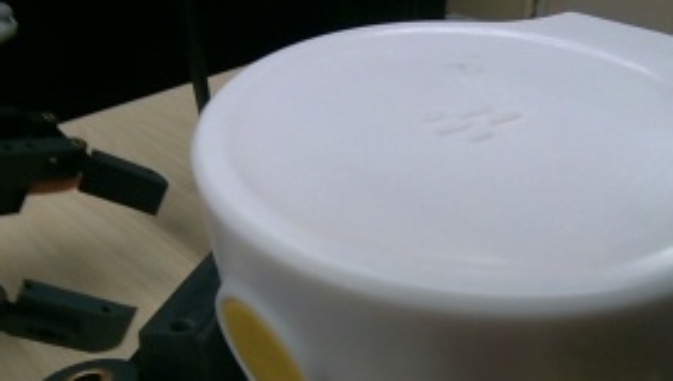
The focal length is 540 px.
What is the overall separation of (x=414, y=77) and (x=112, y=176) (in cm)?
21.6

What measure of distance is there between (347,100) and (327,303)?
33 millimetres

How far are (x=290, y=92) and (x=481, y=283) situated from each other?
4.2cm

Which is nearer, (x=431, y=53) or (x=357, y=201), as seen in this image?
(x=357, y=201)

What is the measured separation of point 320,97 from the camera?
78mm

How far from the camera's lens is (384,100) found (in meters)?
0.077

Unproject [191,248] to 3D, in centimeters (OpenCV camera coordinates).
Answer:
(-7.3, 3.0, 28.0)

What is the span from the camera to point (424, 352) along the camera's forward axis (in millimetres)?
52

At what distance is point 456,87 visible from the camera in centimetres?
7.9

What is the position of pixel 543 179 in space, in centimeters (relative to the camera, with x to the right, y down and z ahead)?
(2.4, -0.1, 6.2)

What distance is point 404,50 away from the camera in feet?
0.290

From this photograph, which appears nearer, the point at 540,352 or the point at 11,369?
the point at 540,352

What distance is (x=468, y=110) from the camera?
7.4 cm

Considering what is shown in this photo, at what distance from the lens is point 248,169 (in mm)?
65

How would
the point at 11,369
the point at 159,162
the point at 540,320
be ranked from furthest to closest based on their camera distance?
the point at 159,162, the point at 11,369, the point at 540,320

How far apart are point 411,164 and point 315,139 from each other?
1.3cm

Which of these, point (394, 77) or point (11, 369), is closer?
point (394, 77)

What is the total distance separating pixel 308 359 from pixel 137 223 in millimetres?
261

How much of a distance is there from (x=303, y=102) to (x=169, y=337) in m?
0.038

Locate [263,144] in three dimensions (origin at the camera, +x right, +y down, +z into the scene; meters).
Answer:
(-0.009, -0.006, 0.069)

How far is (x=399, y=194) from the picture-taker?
0.200 feet

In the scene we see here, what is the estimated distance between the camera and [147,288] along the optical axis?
25.8cm

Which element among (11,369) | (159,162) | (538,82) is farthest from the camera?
(159,162)
